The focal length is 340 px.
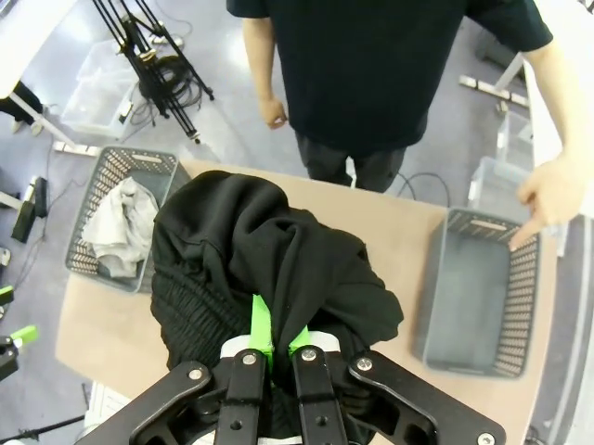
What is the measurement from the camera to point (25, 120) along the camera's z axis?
1.992 meters

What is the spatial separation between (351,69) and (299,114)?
0.816ft

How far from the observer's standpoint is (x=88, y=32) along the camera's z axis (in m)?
2.243

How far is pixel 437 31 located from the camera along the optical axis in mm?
436

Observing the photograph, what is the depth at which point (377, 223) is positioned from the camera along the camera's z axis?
0.711 metres

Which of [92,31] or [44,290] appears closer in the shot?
[44,290]

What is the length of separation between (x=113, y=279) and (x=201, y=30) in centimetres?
204.9

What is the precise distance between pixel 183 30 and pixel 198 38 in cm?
19.1

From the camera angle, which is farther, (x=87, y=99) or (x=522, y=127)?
(x=87, y=99)

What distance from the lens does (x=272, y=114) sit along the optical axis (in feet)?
2.833

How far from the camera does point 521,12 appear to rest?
0.325 meters

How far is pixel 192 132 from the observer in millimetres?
1686

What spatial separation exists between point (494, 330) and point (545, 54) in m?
0.559

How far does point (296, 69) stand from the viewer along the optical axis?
2.021ft

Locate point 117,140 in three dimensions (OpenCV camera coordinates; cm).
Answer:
(-111.8, -56.5, 186.6)

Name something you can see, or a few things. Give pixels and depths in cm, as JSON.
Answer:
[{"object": "tan bench", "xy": [97, 324], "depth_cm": 70.5}]

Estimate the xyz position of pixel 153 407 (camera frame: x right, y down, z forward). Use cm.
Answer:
(-3.7, 4.6, 7.4)

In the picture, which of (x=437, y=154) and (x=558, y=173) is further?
(x=437, y=154)
